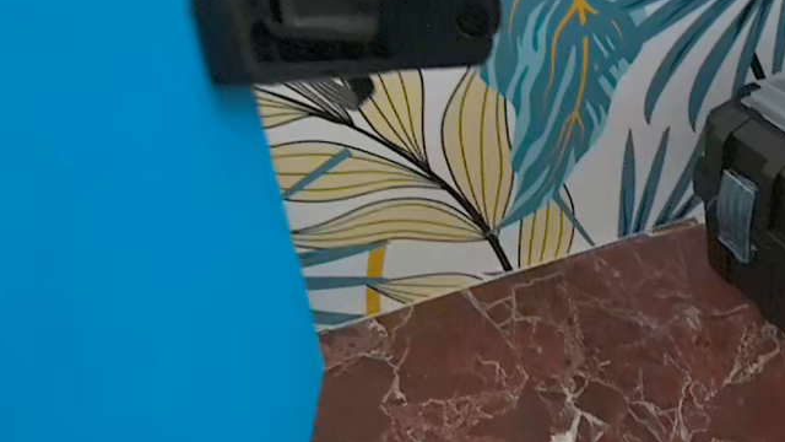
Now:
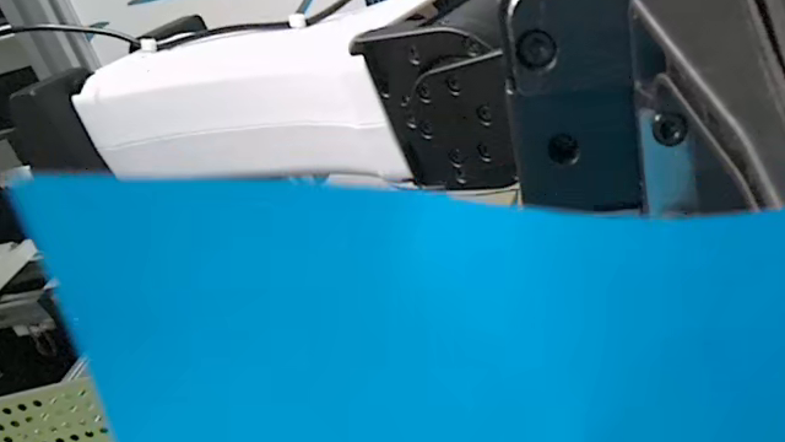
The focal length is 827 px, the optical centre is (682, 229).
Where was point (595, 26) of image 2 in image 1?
moved
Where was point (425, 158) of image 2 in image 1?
hidden
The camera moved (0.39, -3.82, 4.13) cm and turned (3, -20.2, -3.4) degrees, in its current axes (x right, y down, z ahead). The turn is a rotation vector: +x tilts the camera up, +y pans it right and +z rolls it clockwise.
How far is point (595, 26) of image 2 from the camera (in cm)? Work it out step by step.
In image 1: it moved, so can't triangulate
Estimated depth ≈ 16.2 cm
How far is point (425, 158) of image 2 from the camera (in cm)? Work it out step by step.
In image 1: hidden, so can't triangulate
Estimated depth ≈ 30.3 cm
